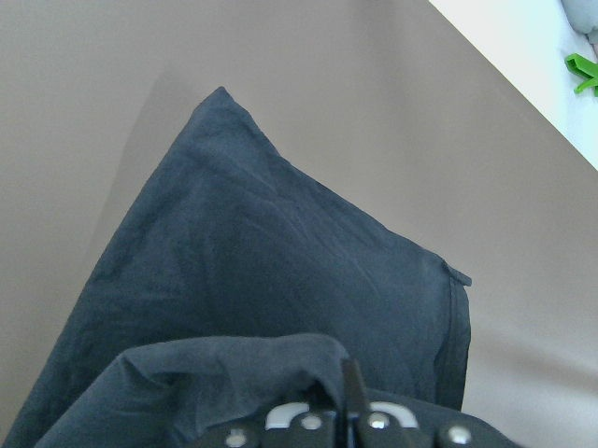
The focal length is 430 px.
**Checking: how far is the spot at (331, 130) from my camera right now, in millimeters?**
In this image, the depth of the spot at (331, 130) is roughly 411 mm.

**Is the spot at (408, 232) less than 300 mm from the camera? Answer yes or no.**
No.

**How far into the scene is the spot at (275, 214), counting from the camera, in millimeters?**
The camera sees the spot at (275, 214) at a depth of 346 mm.

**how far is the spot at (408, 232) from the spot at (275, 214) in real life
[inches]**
The real-world distance between the spot at (275, 214) and the spot at (408, 232) is approximately 6.5 in.

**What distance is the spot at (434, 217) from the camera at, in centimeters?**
The camera is separated from the spot at (434, 217) by 47.6 cm.

